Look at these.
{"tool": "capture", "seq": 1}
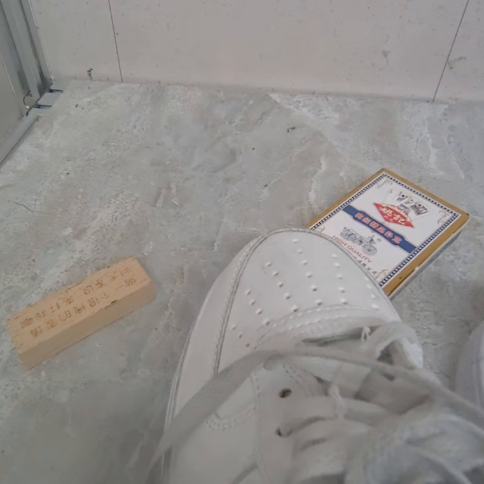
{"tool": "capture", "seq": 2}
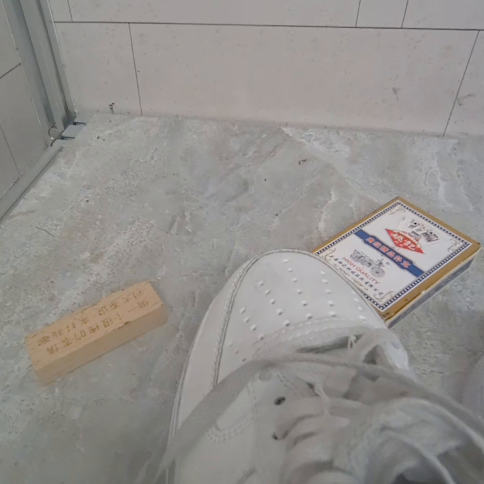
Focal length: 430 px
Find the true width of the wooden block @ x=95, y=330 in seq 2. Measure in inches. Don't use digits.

one inch

